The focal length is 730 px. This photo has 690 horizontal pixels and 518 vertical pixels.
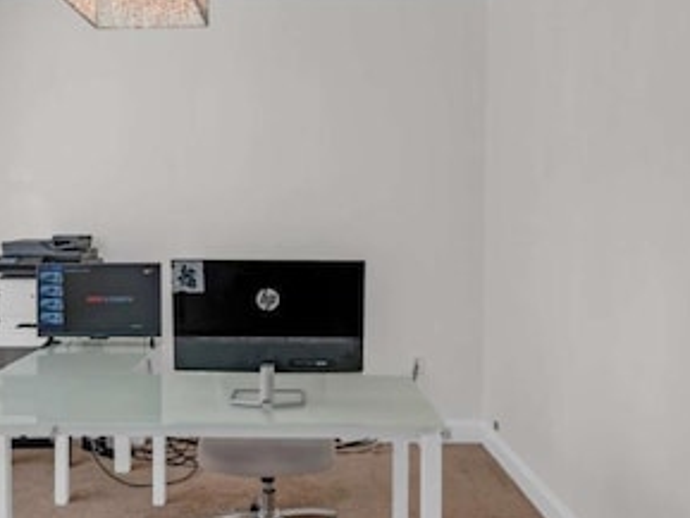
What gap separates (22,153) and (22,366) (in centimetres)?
175

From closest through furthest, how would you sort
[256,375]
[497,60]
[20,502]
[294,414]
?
[294,414] → [256,375] → [20,502] → [497,60]

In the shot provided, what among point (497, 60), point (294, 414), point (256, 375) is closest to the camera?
point (294, 414)

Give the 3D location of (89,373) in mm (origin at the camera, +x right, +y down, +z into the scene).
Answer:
(-945, 421, 2627)

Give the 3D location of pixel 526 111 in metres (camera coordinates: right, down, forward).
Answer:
(0.84, -0.70, 3.49)

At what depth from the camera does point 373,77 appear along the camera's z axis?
415 cm

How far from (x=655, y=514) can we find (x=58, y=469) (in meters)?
2.39

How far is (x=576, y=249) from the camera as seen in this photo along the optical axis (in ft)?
9.41

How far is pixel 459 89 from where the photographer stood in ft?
13.7

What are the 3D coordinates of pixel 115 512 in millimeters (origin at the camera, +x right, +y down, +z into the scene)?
(-1010, 1105, 3152)

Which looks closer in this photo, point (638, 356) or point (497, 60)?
point (638, 356)

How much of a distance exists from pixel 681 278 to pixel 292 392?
120cm

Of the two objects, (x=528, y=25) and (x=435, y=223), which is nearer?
(x=528, y=25)

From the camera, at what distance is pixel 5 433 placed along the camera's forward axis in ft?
6.58

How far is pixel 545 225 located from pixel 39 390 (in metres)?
2.15

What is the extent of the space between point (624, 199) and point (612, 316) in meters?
0.40

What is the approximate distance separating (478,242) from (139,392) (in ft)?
7.88

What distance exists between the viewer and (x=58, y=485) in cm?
321

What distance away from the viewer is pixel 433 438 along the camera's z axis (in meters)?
2.08

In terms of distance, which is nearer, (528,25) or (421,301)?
(528,25)

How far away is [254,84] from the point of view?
162 inches

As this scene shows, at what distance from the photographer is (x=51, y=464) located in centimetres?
375

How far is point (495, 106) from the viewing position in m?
4.01
